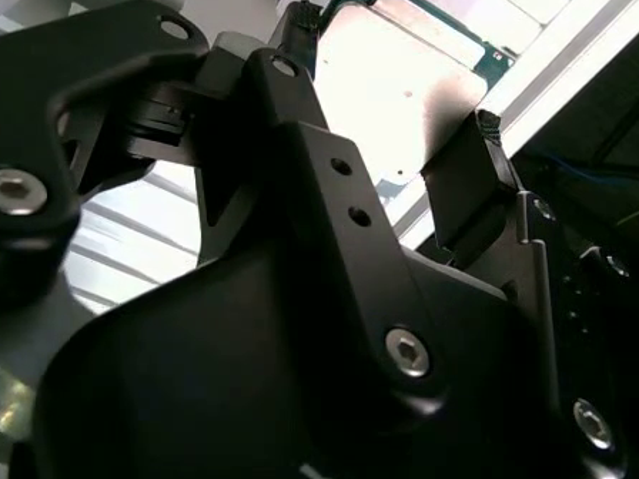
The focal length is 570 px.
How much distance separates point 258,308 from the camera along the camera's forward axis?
0.244 feet

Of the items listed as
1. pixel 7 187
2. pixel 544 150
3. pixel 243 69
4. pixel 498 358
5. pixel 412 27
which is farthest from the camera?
pixel 544 150

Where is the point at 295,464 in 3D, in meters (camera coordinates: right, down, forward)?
(-0.002, 0.024, 0.062)

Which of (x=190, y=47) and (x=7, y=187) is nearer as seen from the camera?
(x=7, y=187)

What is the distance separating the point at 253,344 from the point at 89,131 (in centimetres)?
4.9

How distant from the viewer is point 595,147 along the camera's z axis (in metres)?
1.226

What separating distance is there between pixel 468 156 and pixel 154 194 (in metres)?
0.222

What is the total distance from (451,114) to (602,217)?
1.400 meters

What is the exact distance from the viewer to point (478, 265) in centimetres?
12.3

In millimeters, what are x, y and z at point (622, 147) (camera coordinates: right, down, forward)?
(679, -206, 1227)

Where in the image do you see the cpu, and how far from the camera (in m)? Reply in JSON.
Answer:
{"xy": [401, 71], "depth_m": 0.143}

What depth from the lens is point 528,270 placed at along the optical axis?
0.338 ft

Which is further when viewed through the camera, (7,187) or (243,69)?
(243,69)

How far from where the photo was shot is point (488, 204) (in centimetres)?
13.3

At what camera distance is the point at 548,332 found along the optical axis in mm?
88

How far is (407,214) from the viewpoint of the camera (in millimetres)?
324

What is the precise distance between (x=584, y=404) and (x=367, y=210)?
0.136 feet

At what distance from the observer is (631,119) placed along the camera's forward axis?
1163 millimetres
